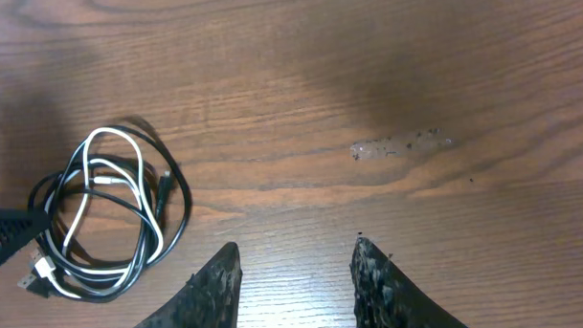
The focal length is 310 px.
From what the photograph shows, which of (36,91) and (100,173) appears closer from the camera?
(100,173)

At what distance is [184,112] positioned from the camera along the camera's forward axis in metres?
0.29

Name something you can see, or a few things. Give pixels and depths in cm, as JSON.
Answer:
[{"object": "pale scuff", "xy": [397, 143], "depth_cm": 26.1}, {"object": "coil", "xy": [106, 214], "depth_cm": 29.2}]

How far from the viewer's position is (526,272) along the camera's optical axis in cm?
23.7

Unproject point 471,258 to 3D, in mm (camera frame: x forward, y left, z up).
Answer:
(243, -141, -74)

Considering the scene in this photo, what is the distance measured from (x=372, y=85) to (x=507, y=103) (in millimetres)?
109

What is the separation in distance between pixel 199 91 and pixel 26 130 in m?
0.19

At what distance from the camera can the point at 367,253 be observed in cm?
8.4

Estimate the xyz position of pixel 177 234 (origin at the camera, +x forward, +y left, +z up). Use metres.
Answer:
(0.276, 0.101, -0.063)

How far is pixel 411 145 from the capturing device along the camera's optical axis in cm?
25.9

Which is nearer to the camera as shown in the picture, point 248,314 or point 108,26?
point 248,314

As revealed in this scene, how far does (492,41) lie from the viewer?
25.9cm

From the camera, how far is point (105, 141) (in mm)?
301

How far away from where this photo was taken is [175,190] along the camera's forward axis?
0.935 ft

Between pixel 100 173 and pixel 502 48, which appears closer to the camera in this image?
pixel 502 48

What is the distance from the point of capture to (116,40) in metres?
0.31

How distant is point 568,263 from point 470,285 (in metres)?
0.07

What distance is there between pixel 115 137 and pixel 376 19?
27.0cm
